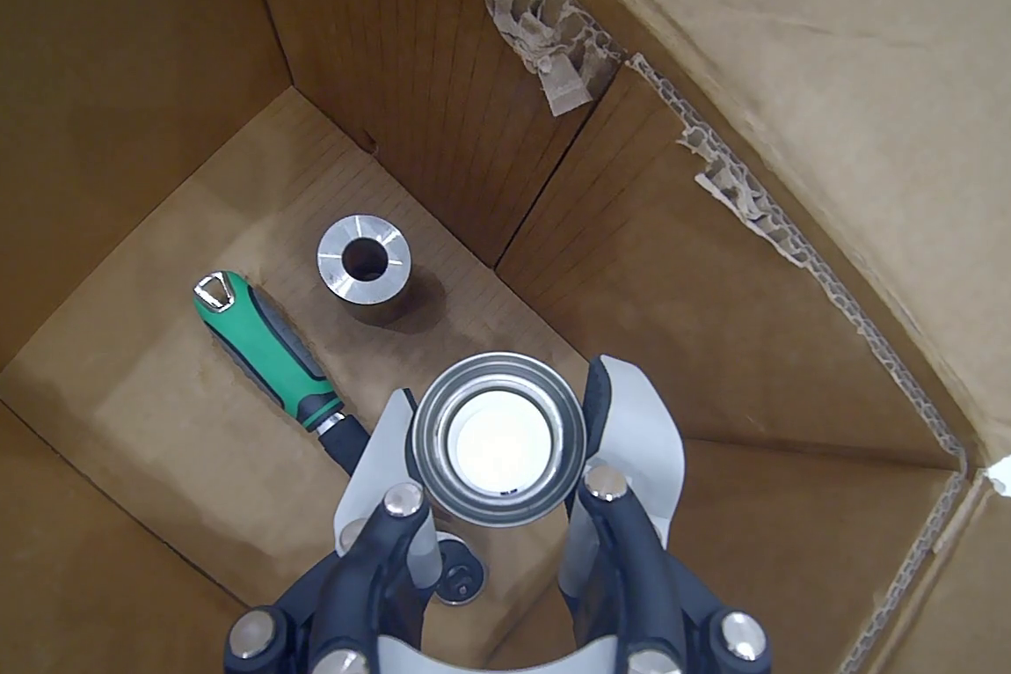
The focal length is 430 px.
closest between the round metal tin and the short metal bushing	the round metal tin
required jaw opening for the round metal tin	0.038 meters
